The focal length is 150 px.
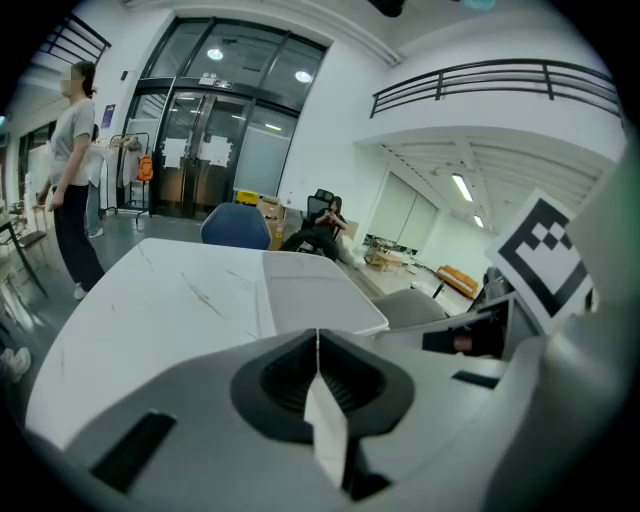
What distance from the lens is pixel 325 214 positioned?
218.9 cm

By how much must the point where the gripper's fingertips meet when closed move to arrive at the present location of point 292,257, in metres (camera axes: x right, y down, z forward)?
(-0.072, -0.052, 0.258)

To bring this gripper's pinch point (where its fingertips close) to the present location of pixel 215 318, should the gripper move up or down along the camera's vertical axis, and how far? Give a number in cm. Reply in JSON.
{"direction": "down", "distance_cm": 6.1}

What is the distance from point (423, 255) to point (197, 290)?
7.446 metres

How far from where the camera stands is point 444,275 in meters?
4.973

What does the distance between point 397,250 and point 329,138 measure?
4297 millimetres

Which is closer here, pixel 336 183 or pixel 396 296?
pixel 396 296

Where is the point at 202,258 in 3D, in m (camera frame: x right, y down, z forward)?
(-0.341, 0.005, 0.381)

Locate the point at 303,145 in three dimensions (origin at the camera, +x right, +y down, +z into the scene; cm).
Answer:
(-28.3, -208.9, 245.0)

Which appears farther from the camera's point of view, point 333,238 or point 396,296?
point 333,238

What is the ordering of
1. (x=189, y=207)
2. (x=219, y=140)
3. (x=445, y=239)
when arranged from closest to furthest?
(x=219, y=140)
(x=189, y=207)
(x=445, y=239)

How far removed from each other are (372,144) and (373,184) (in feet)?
3.032

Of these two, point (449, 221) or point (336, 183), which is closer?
point (336, 183)

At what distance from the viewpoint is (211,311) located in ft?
0.808

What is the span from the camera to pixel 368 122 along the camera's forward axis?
7.653ft

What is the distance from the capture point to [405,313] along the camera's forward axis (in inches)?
23.90

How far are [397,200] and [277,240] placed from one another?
3.704 m

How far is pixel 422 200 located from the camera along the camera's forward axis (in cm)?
442.6

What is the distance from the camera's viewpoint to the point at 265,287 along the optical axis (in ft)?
0.800

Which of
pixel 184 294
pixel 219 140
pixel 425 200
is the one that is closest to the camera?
pixel 184 294

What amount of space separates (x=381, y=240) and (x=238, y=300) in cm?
448.3

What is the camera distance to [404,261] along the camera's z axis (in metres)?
4.948

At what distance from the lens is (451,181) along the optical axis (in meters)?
2.818

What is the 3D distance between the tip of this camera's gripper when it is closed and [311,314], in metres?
0.110

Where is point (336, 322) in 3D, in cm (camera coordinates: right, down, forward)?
(2.6, 9.7, 21.2)

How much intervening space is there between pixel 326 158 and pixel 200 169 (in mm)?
2407

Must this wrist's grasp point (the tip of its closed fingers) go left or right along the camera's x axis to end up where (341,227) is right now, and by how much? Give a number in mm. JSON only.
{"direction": "right", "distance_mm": 336}
